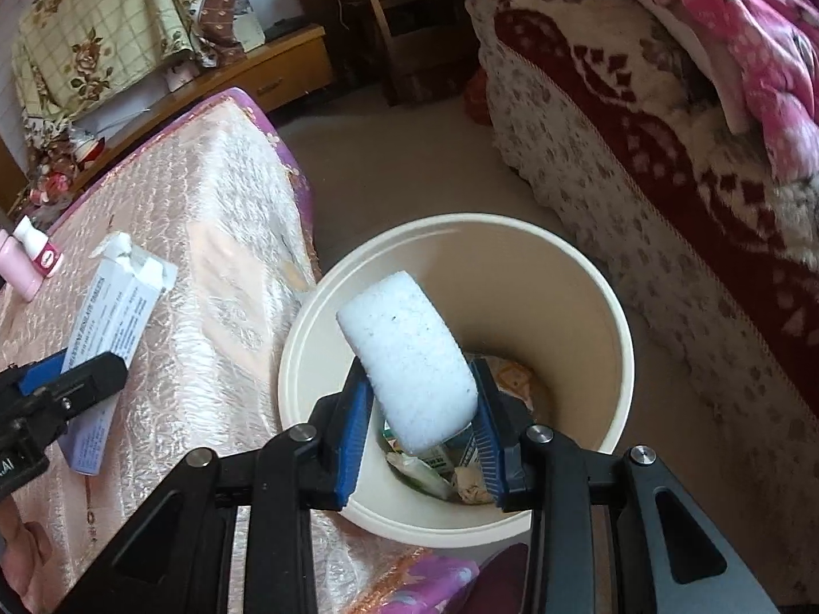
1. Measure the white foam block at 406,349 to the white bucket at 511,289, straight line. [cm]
24.8 cm
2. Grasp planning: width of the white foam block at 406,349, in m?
0.029 m
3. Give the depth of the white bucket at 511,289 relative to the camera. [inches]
13.2 in
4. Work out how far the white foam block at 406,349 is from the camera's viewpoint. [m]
0.107 m
